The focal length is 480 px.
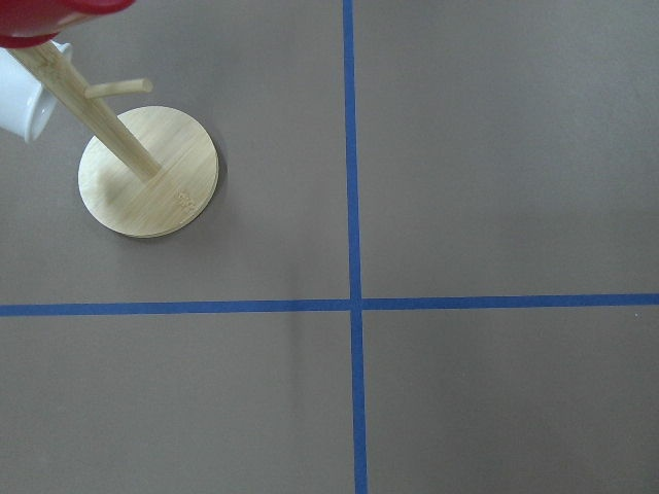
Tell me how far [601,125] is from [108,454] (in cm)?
52.7

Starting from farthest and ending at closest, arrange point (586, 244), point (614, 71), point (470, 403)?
point (614, 71), point (586, 244), point (470, 403)

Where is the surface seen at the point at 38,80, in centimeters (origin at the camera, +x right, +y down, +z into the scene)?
(-16.8, -9.8, 27.5)

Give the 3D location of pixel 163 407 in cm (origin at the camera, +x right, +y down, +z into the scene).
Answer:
(-14.0, 13.2, 40.2)

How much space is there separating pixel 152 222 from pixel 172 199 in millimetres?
27

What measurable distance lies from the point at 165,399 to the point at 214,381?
0.044 meters

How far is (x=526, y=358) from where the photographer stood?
0.406 metres

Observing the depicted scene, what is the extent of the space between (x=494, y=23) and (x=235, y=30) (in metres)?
0.259

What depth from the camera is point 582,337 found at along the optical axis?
409mm

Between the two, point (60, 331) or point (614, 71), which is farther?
point (614, 71)

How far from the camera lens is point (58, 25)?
0.182 m

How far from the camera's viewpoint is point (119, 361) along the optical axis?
0.410 metres

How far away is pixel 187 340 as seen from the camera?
413 mm

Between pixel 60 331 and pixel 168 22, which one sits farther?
pixel 168 22

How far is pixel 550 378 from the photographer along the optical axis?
15.86 inches

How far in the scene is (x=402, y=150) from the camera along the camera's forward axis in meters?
0.448

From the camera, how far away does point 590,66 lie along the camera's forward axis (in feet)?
1.522

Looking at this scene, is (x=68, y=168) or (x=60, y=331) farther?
(x=68, y=168)

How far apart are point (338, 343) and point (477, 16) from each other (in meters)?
0.349

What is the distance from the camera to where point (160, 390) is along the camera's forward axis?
0.405m

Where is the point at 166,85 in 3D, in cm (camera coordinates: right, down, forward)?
(-15.9, -16.0, 46.6)

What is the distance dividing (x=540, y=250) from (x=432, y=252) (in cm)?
9.5

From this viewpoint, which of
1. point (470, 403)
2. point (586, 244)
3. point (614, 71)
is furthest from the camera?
point (614, 71)
